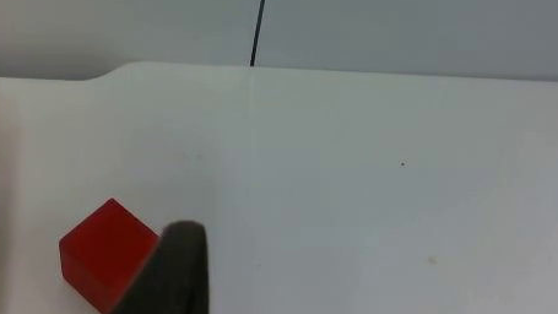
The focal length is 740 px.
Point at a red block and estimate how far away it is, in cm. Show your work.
Pixel: (103, 252)
Edge pixels: (74, 288), (134, 216)
Span in pixels = √((134 - 74)² + (288 - 216)²) = 94 px
Real span ≈ 6.4 cm
Distance = focal length · real span / span in pixels = 740 · 6.4 / 94 = 50.4 cm
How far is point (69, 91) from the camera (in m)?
0.666
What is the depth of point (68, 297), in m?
0.526
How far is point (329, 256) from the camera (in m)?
0.572
